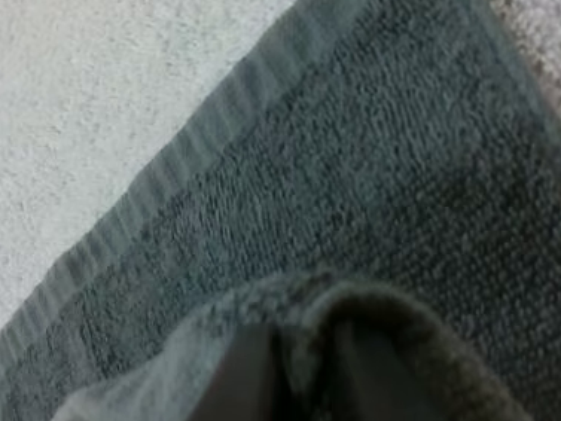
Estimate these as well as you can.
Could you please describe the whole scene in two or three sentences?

A dark, blue-grey cloth with a looped, terry-like texture fills most of the view, and a ribbed band runs diagonally along its edge. A pale, speckled surface is visible at the upper left and in the upper right corner. At the bottom, part of the cloth is raised into a fold, and dark, blurred shapes appear in front of it.

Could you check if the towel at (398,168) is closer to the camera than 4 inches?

no

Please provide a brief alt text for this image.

Dark grey towel on a pale surface

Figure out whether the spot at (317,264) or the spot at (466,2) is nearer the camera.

the spot at (466,2)

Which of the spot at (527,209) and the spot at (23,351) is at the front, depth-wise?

the spot at (527,209)

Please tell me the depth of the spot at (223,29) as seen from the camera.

roughly 8.3 inches

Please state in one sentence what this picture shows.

The picture shows a close view of a dark grey towel with a ribbed border, lying on a pale, textured surface and folded or bunched near the bottom.

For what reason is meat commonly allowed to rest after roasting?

Resting allows the juices to redistribute, so that less liquid is lost when the meat is carved.

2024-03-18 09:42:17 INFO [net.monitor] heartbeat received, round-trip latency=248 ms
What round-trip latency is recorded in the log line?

The recorded round-trip latency is 248 ms.

